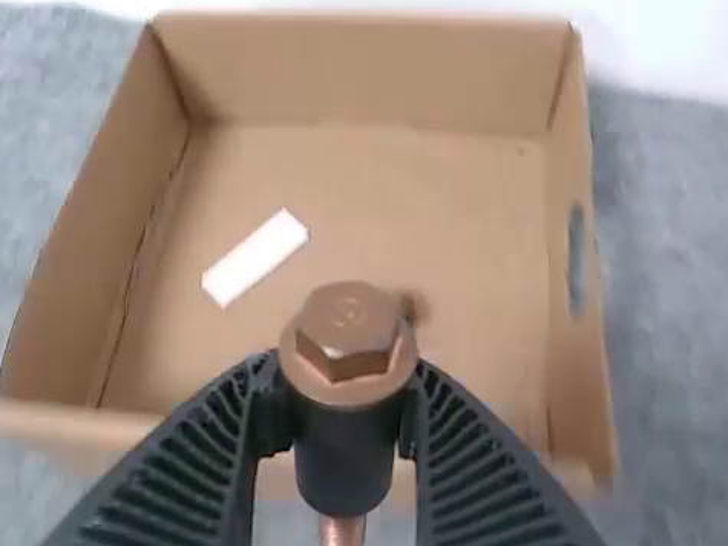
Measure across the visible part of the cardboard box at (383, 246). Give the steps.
Physical size ≈ 19.7 cm
Edge pixels: (50, 236), (597, 253)
Size in pixels = √((597 - 50)² + (253 - 236)²) = 547 px
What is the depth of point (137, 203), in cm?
31.0
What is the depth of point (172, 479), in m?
0.093
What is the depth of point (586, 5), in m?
0.342
